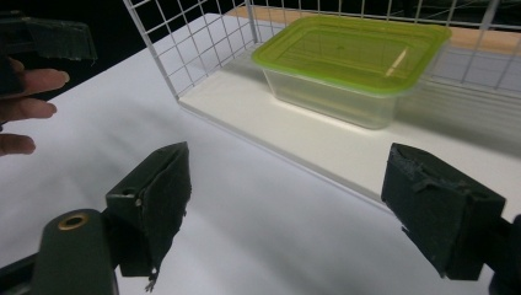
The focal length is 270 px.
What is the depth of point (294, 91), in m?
0.257
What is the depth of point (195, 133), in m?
0.299
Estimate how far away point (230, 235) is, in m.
0.206
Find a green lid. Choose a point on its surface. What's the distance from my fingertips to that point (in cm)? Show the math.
Where the fingertips would meet: pixel (281, 162), depth ≈ 11.2 cm
Green lid: pixel (364, 54), depth ≈ 26.9 cm
Ahead = object depth − fingertip depth = 26.9 − 11.2 = 15.7 cm
Right of the fingertips ≈ 9.7 cm
Down from the fingertips ≈ -10.0 cm
Distance = √(ahead² + right² + down²) = √(15.7² + 9.7² + (-10.0)²) = 21.0 cm
